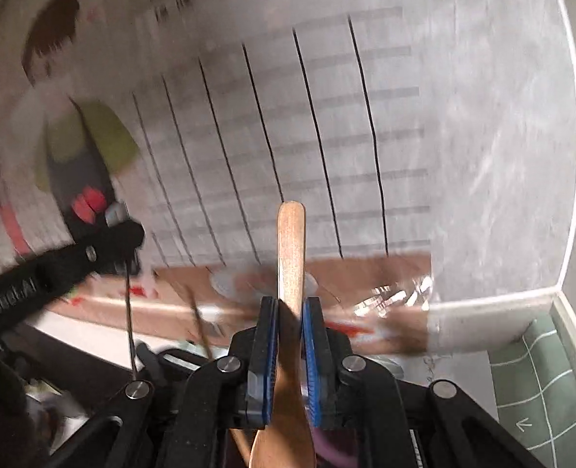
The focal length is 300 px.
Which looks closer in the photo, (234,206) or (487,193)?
(487,193)

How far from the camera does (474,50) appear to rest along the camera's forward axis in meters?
0.150

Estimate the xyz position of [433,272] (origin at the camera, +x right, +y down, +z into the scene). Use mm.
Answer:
(129, 34, 241)

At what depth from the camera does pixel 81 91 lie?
25.1cm

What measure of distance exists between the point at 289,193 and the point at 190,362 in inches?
6.21

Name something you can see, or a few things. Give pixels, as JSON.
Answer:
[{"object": "wooden spoon", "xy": [289, 385]}]

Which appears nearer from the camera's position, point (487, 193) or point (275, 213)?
point (487, 193)

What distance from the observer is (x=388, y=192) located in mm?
222

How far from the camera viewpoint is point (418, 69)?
0.171 metres

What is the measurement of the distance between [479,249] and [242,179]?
0.215 metres

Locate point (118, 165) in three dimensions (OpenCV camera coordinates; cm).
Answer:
(-18.6, -7.5, 28.3)

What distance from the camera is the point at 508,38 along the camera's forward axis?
0.442 ft

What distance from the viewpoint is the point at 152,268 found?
0.344 m

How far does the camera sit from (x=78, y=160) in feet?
0.982

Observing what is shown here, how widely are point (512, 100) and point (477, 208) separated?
92 mm

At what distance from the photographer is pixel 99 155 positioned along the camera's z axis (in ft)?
0.934

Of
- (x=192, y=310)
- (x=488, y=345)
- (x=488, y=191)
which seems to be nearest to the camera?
(x=488, y=191)

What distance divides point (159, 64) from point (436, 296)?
0.331 meters
